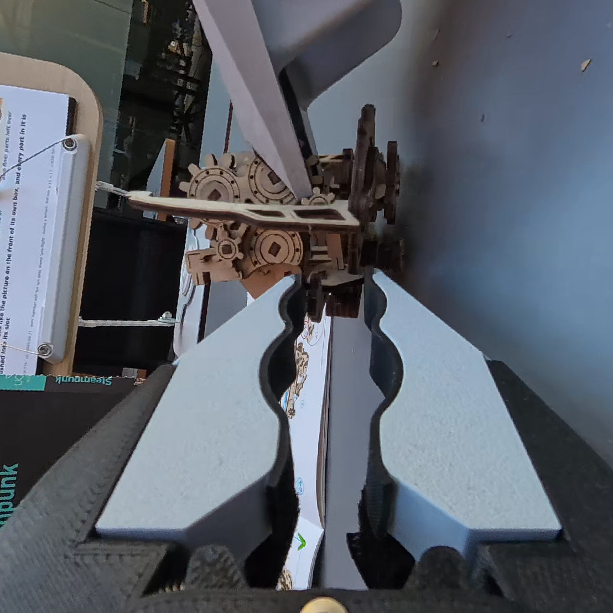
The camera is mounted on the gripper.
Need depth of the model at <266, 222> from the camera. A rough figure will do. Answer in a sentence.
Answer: The distance from the camera to the model at <266, 222> is 13 centimeters.
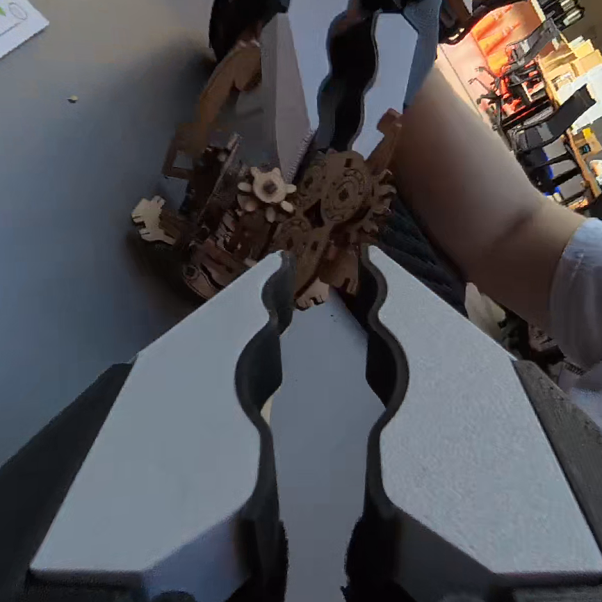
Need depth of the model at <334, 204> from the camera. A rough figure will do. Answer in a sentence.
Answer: The distance from the camera to the model at <334, 204> is 18 centimeters.
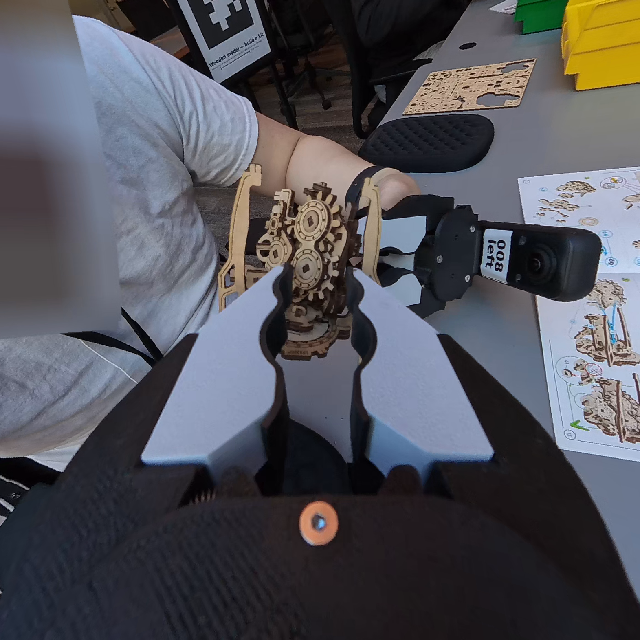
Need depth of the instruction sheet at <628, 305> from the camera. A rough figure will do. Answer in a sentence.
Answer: The distance from the camera to the instruction sheet at <628, 305> is 25 centimeters.
